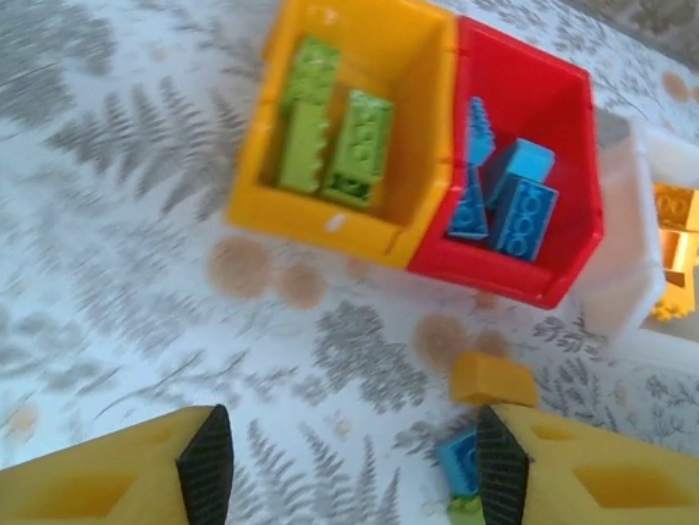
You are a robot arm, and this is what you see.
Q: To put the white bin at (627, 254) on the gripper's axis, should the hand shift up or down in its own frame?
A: Move the gripper down.
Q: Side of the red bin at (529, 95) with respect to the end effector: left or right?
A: Right, no doubt.
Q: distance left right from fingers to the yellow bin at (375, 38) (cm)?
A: It's 2.0 centimetres to the right.
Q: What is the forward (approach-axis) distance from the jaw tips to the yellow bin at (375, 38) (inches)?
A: 14.2 inches or so.
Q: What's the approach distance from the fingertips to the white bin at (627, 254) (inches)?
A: 11.3 inches from the fingertips.
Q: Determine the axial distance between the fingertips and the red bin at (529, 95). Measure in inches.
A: 14.9 inches.
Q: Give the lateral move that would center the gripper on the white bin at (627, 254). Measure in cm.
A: Just about 20.4 centimetres to the right.
